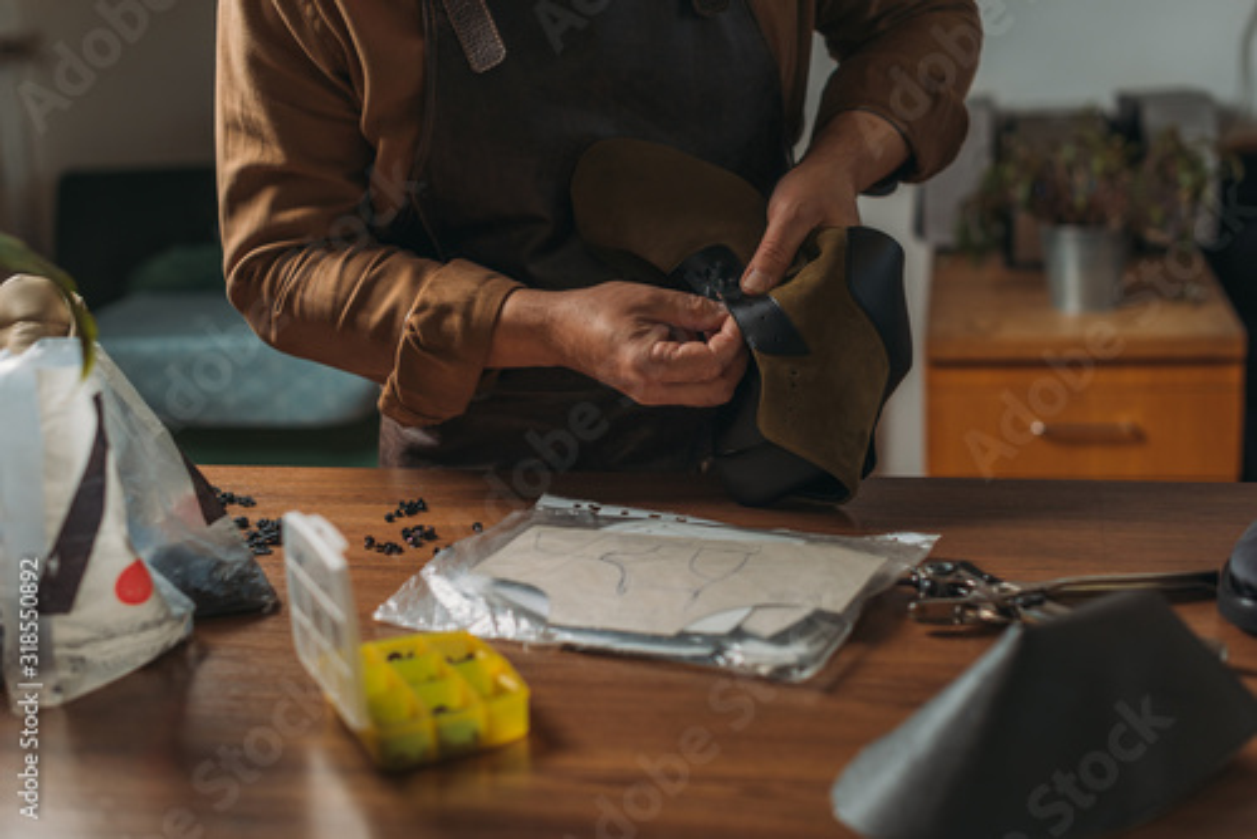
range the wooden cabinet located at (1082, 378) to the piece of leather located at (815, 300): 1.2 m
camera proximity the metal tool located at (1029, 599) vs the wooden cabinet located at (1082, 378): the metal tool
estimated depth of the piece of leather located at (815, 300): 1.5 m
the paper pattern located at (680, 576) z-depth: 1.4 m
the yellow plastic organizer box located at (393, 669) camera distance: 1.2 m
